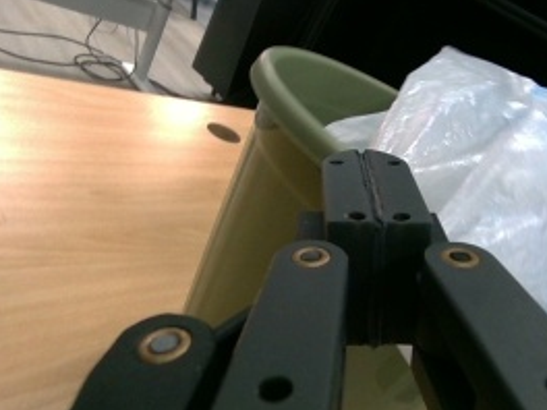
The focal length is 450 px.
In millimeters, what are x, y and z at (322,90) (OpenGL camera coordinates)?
(34, 79, -306)

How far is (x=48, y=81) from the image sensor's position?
53.2 cm

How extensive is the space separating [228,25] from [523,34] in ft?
4.194

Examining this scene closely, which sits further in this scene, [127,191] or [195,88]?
[195,88]

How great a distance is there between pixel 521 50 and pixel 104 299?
4.303ft

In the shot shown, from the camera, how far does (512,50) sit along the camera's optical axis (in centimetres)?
122.3

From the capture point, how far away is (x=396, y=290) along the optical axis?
8.7 cm

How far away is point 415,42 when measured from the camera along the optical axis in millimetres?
1475

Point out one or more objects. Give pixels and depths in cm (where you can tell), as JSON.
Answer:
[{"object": "bin wall", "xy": [251, 226], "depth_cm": 21.4}, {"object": "bag", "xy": [539, 191]}]

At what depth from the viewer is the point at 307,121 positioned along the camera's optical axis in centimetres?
16.9

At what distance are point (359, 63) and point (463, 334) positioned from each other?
5.676 feet

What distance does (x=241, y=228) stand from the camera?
0.223 m

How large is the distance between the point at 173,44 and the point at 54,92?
256.6cm

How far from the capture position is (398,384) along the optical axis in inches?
7.89

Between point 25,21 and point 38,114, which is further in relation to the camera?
point 25,21

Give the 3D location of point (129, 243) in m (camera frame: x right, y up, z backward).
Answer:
(-0.112, -0.030, -0.376)

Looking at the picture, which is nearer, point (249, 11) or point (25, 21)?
point (249, 11)

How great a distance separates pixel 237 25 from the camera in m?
1.977
